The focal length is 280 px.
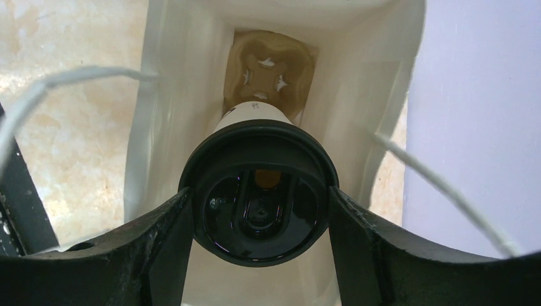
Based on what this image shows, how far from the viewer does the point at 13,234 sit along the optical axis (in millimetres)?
299

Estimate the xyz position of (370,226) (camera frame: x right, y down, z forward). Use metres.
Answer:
(0.034, 0.024, 0.093)

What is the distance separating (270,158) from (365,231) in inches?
2.09

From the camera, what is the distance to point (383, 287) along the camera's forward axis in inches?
3.09

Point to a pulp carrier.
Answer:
(271, 64)

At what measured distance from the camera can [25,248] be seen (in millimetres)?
308

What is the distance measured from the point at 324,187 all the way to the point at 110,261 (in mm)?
98

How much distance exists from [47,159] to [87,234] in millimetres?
102

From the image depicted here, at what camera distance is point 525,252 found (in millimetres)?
540

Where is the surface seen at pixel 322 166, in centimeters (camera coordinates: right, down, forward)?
(2.7, 0.6, 14.7)

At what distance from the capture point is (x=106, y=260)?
0.06 meters

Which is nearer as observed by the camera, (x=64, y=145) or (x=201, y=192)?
(x=201, y=192)

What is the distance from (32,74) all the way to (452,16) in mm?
685

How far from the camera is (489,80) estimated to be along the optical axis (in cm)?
51.7

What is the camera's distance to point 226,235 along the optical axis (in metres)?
0.14

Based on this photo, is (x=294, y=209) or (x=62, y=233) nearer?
(x=294, y=209)

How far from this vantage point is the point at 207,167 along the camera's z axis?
0.437ft

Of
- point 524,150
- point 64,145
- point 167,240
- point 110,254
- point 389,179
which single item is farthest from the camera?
point 389,179
